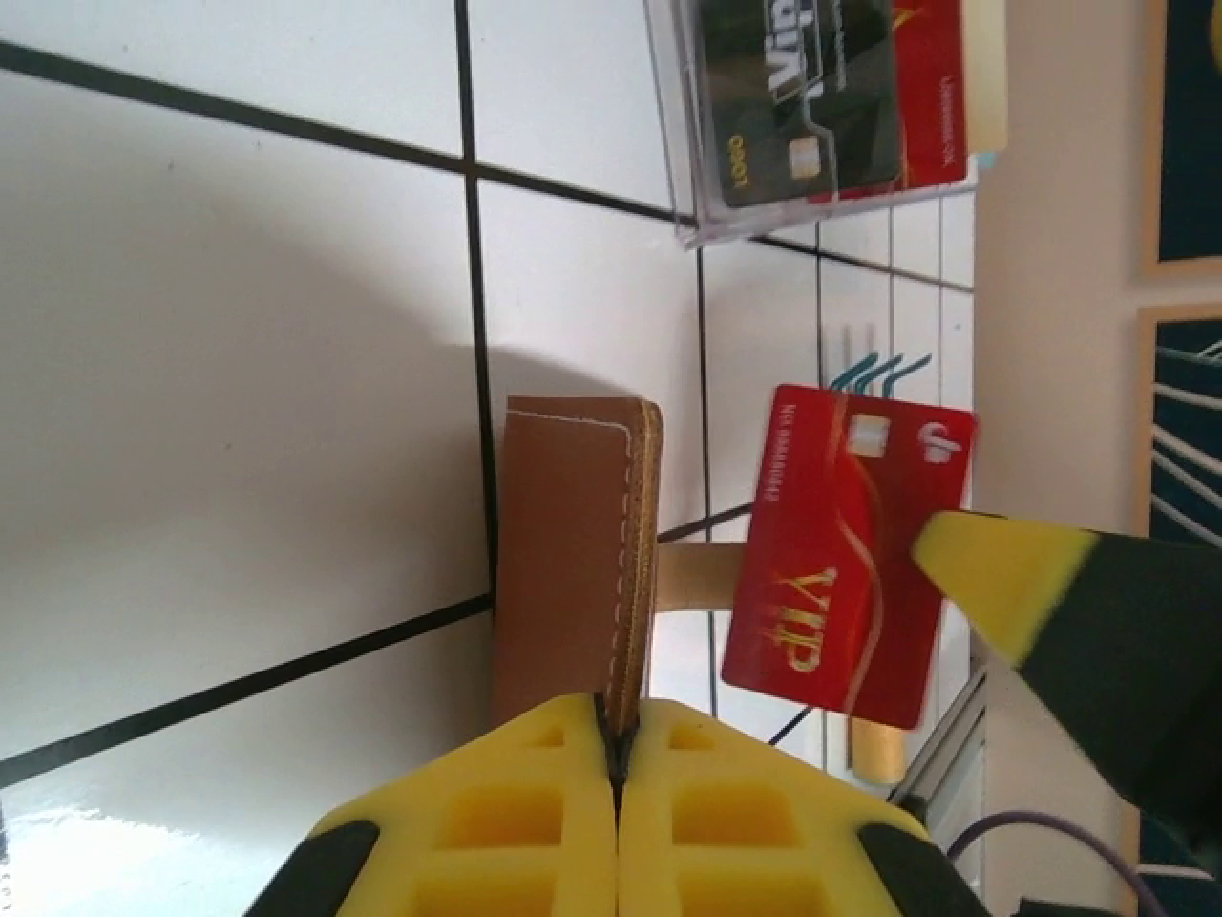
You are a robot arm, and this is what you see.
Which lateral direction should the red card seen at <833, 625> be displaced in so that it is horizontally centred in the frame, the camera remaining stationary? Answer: left
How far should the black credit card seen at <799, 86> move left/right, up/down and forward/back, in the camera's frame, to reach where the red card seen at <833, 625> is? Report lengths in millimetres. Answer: right 2 / down 157 / back 27
